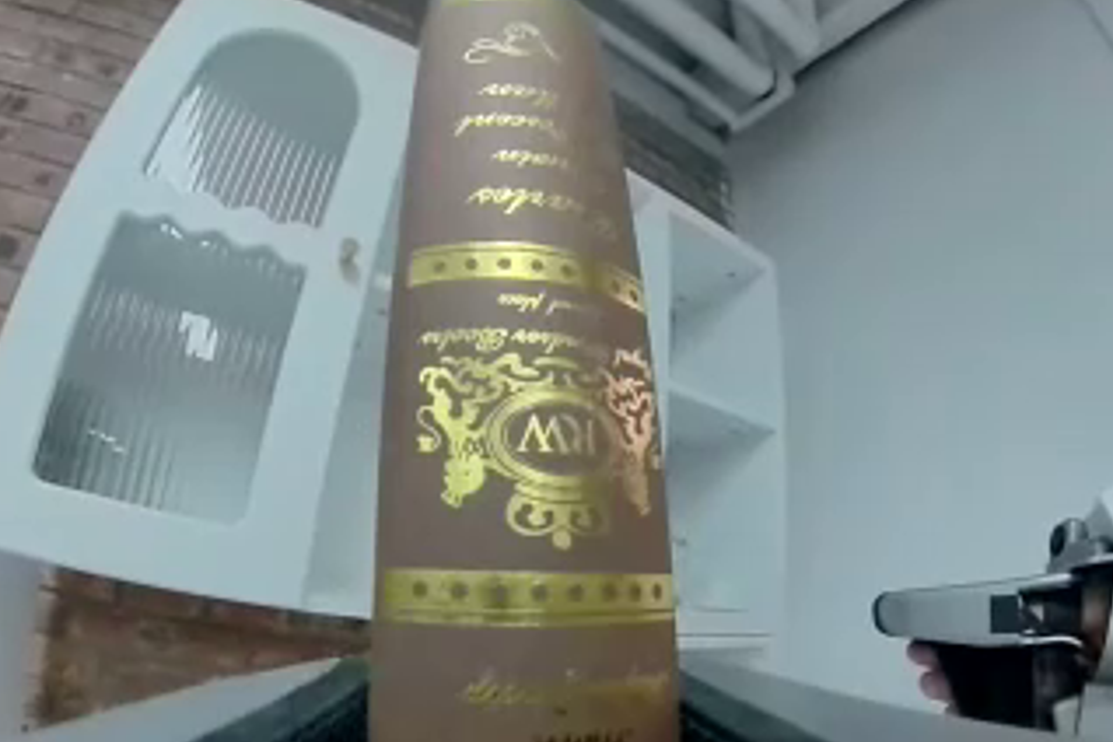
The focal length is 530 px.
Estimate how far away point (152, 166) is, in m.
0.42
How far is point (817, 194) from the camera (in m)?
1.20
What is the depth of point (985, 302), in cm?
80.3
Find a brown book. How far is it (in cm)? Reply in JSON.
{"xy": [516, 558], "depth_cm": 7.0}
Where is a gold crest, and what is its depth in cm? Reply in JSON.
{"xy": [523, 439], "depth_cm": 7.5}
